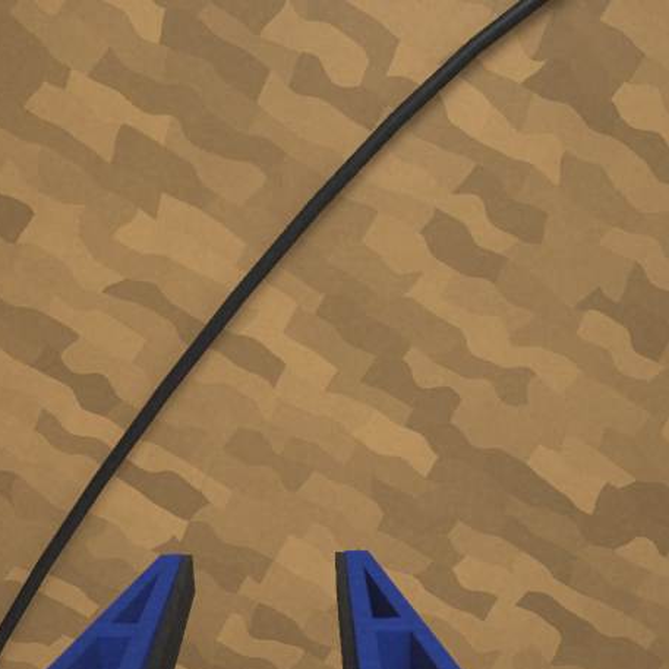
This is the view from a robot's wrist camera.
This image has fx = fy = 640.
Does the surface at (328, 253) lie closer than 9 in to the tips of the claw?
Yep.
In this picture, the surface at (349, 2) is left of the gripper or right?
Right.
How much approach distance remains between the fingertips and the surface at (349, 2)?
77 mm.
